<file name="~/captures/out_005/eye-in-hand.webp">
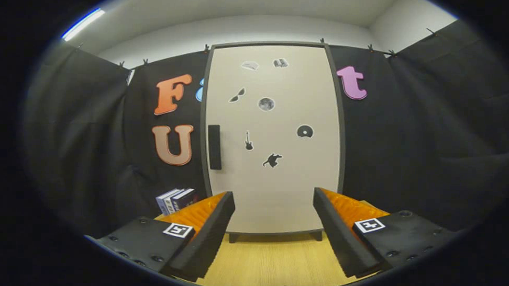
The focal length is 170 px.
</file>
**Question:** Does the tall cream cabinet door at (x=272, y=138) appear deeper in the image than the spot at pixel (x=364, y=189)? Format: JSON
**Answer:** {"estimate": false}

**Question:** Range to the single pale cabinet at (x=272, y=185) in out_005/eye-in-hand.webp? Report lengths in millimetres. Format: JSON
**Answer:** {"estimate_mm": 487}

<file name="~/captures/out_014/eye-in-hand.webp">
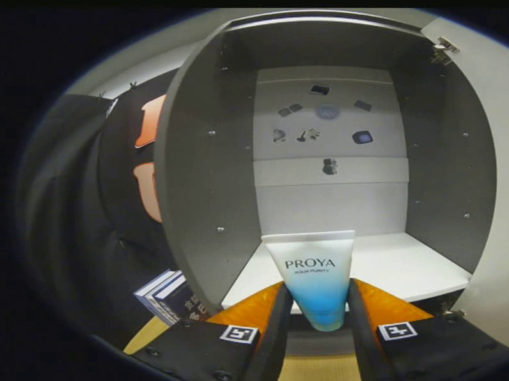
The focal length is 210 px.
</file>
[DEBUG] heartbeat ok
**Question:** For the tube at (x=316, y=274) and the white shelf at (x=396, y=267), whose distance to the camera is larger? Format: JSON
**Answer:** {"estimate": "white shelf"}

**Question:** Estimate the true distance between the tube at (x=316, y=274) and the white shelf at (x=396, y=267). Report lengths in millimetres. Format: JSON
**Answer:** {"estimate_mm": 261}

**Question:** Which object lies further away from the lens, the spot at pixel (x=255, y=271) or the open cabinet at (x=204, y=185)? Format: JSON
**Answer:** {"estimate": "spot at pixel (x=255, y=271)"}

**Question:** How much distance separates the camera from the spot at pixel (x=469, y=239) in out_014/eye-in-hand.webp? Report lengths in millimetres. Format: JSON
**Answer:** {"estimate_mm": 177}

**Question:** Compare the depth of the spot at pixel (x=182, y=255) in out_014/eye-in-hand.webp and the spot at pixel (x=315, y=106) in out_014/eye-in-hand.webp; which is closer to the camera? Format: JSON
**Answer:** {"estimate": "spot at pixel (x=182, y=255) in out_014/eye-in-hand.webp"}

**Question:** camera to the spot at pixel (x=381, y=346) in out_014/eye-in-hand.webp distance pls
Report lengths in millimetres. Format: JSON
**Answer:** {"estimate_mm": 45}

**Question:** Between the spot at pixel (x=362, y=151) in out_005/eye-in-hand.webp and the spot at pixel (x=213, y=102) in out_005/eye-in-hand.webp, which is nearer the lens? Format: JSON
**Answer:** {"estimate": "spot at pixel (x=213, y=102) in out_005/eye-in-hand.webp"}

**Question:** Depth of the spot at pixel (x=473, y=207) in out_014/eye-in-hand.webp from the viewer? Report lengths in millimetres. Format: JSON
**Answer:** {"estimate_mm": 174}

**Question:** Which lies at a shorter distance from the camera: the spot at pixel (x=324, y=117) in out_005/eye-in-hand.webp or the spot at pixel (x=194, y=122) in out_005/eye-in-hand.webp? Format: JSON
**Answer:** {"estimate": "spot at pixel (x=324, y=117) in out_005/eye-in-hand.webp"}

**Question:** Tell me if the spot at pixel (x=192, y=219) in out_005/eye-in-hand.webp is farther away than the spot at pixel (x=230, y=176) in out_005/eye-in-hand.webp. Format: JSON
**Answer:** {"estimate": false}

